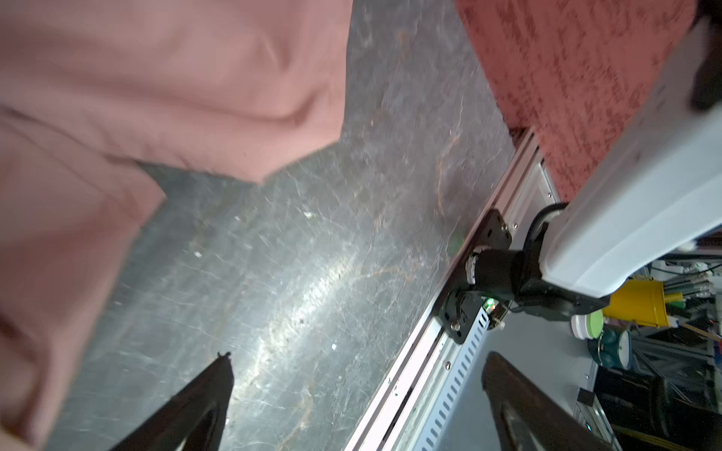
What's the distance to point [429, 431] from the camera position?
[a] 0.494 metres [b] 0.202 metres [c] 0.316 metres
[c] 0.316 metres
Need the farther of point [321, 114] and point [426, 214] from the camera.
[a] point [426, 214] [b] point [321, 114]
[a] point [426, 214]
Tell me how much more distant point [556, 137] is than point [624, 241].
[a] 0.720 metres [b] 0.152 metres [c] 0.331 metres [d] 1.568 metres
[c] 0.331 metres
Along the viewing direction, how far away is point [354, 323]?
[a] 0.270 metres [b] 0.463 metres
[a] 0.270 metres
